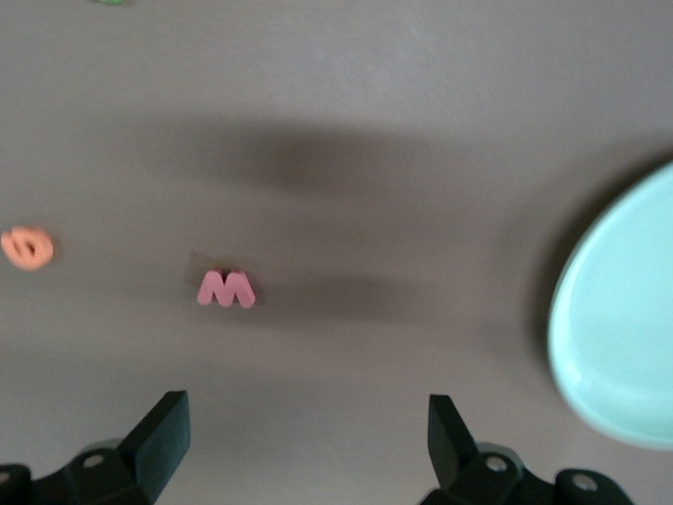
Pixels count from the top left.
> You're looking through the wrist camera. How would you move to aim straight at the blue plate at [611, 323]?
[A] 7.3 inches right / 0.2 inches up
[B] 7.3 inches left / 0.2 inches up
A
> I need the approach-axis distance from the fingertips to the blue plate.
[A] 1.7 inches
[B] 3.7 inches
B
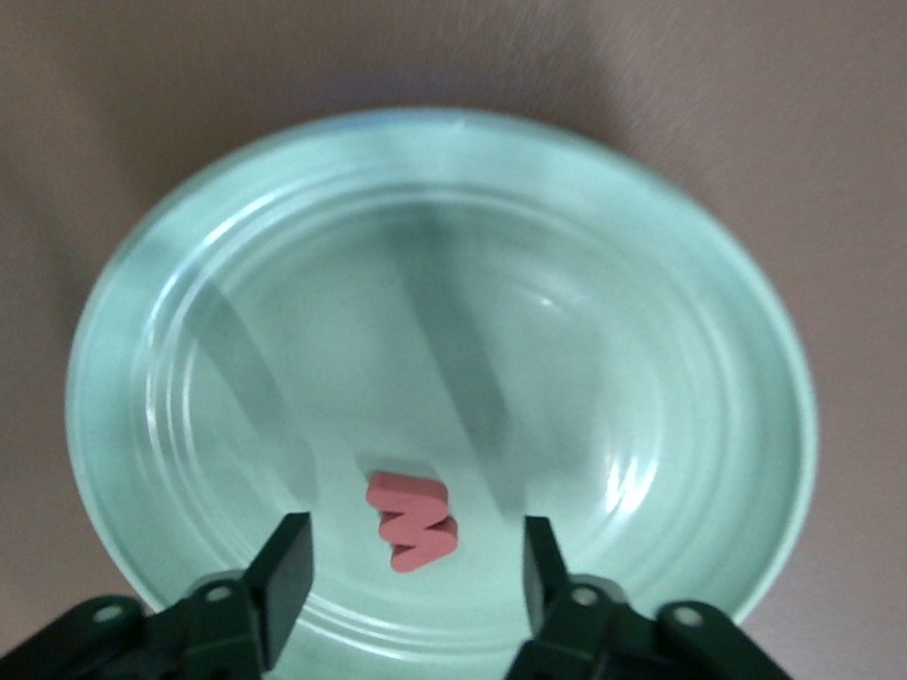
> You're looking through the wrist camera. How would you move to aim straight at the green plate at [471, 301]?
[A] 0.6 inches right / 2.8 inches up
[B] 0.6 inches right / 2.8 inches down
A
